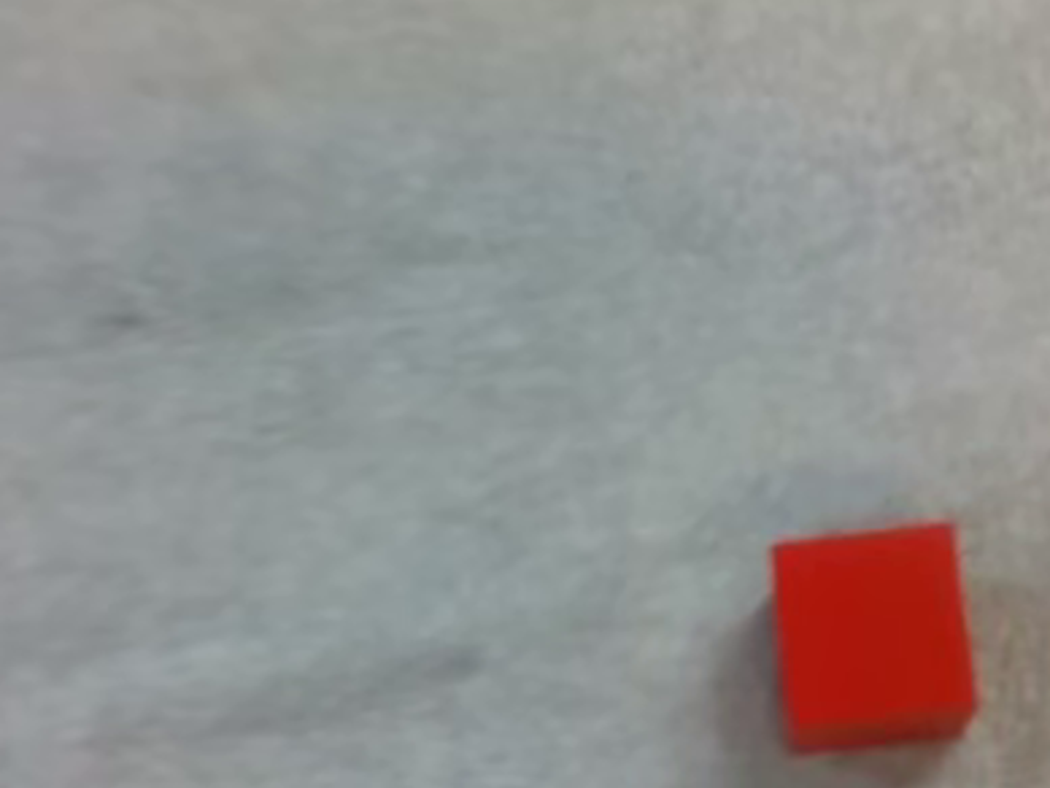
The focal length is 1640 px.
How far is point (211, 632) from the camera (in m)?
0.39
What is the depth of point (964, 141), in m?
0.41
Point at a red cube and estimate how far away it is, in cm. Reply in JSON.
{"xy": [870, 600], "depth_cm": 34.1}
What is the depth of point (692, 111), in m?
0.42
